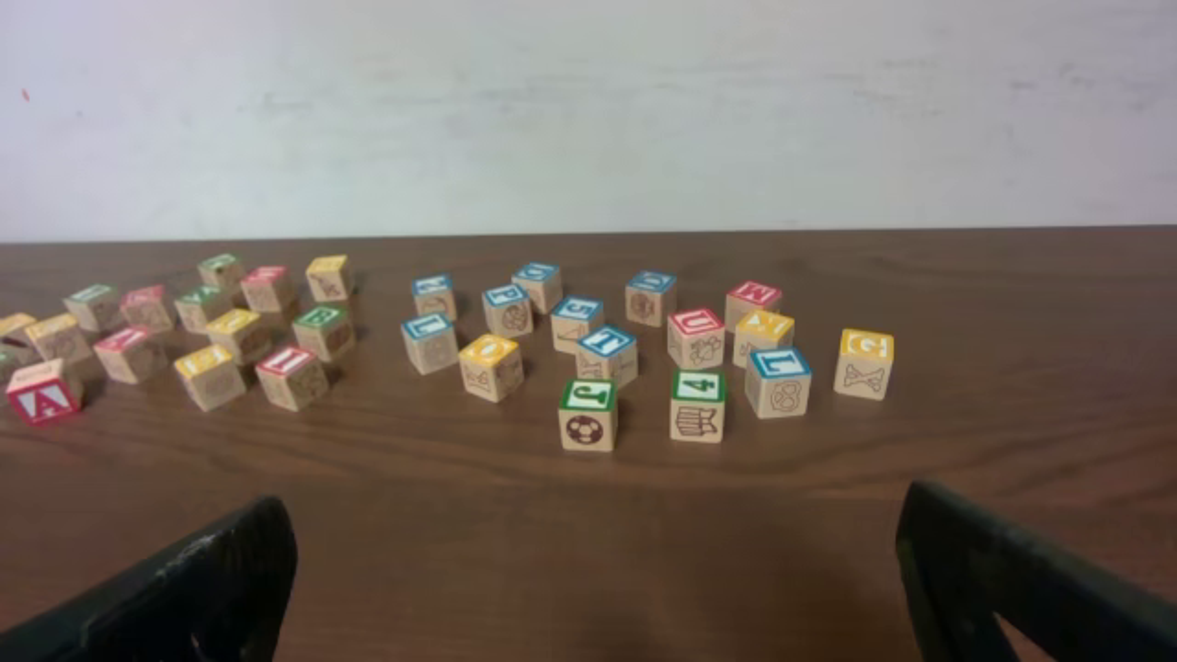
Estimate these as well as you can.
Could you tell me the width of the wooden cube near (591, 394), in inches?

1.3 in

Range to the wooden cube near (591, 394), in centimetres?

34.7 cm

